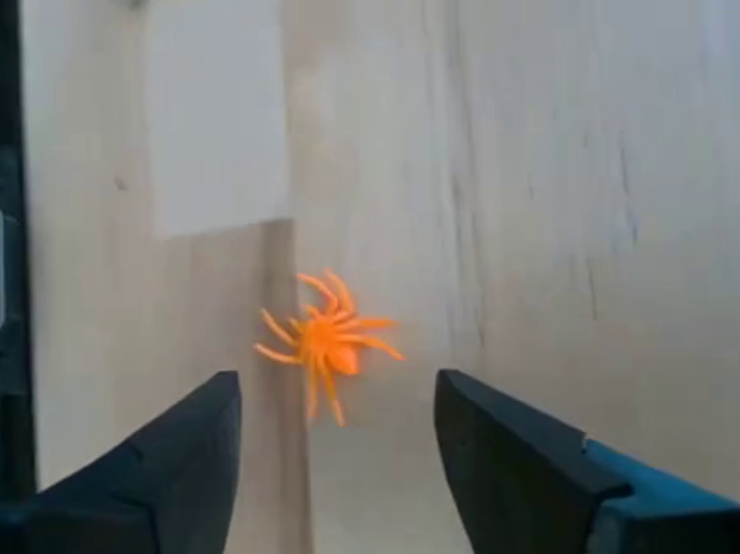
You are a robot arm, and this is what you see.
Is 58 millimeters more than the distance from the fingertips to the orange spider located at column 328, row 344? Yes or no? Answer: yes
